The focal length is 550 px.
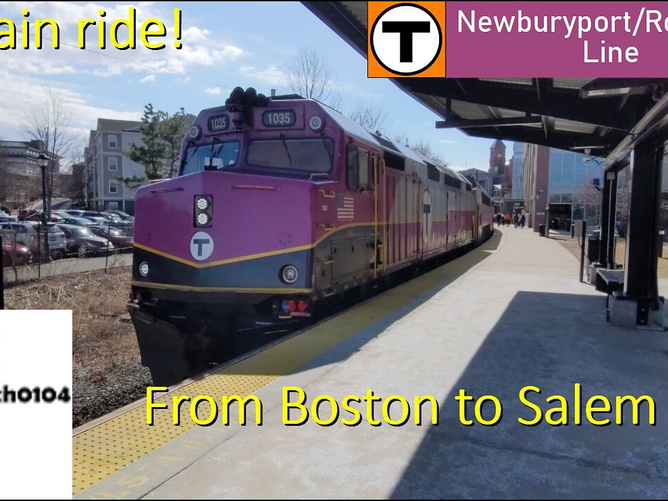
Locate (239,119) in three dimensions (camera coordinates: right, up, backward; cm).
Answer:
(-129, 178, -749)

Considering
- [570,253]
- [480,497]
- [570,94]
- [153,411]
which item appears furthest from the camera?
[570,253]

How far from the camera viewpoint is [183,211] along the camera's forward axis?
665cm

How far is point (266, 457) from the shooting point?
363cm

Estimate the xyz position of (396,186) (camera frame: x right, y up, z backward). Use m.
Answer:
(1.16, 1.19, -10.27)

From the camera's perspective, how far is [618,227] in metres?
33.9

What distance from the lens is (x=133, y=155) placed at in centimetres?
3299

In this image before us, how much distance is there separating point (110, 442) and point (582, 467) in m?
3.18

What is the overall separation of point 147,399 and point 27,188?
81971mm

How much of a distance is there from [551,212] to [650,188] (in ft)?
126

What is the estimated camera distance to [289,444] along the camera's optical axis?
12.6 feet

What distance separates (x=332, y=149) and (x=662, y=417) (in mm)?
4730

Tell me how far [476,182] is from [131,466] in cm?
2530

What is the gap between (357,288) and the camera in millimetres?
9608

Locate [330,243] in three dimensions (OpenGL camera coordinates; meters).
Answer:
(-0.04, 0.09, -7.04)

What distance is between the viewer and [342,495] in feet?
10.5

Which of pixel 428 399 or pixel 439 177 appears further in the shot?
pixel 439 177

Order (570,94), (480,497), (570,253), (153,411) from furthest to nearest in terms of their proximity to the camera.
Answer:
(570,253) > (570,94) > (153,411) > (480,497)

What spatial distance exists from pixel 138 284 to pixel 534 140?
27.3 ft

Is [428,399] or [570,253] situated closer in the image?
[428,399]

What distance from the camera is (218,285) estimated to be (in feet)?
21.6

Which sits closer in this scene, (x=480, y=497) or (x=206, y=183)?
(x=480, y=497)

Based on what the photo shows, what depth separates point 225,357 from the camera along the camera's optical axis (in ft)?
22.9
